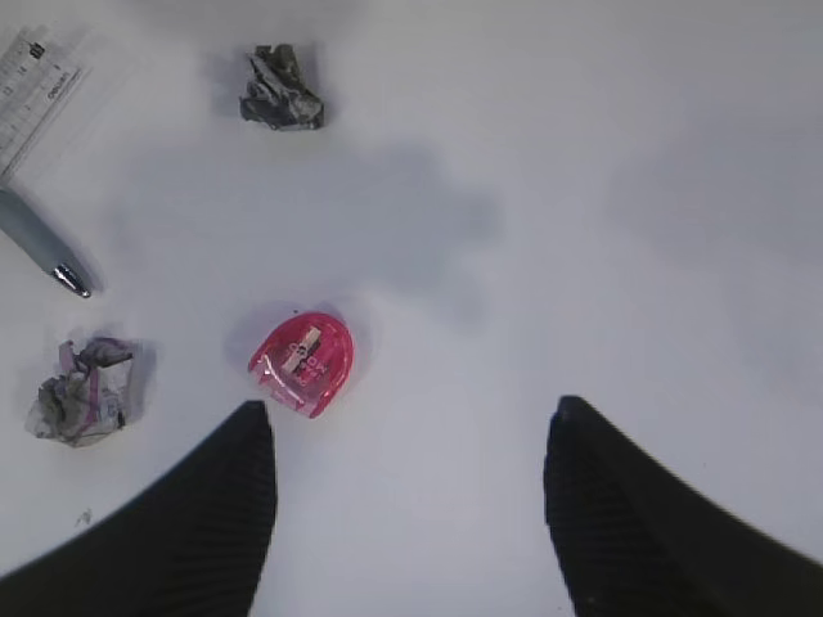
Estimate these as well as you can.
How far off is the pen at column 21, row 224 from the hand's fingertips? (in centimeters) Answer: 21.8 cm.
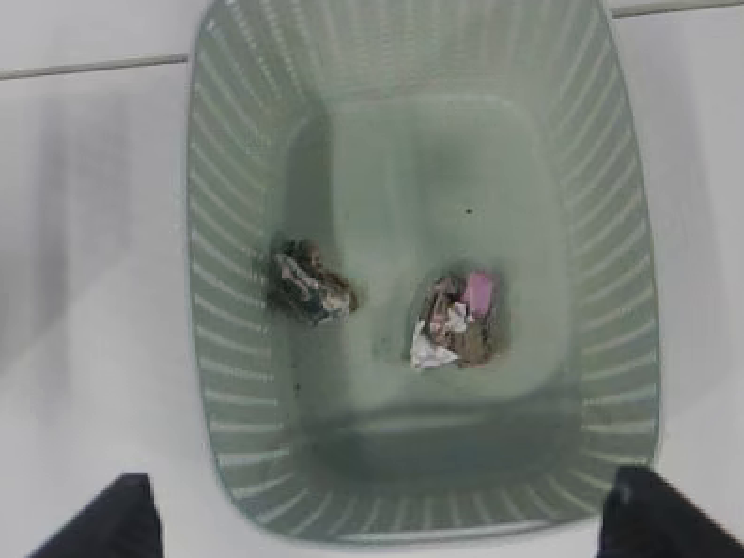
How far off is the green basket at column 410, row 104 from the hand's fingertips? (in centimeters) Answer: 31.1 cm.
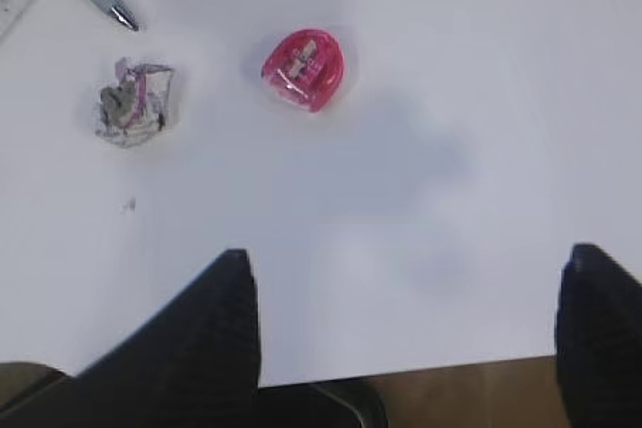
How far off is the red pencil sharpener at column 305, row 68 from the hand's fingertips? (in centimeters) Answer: 24.8 cm.
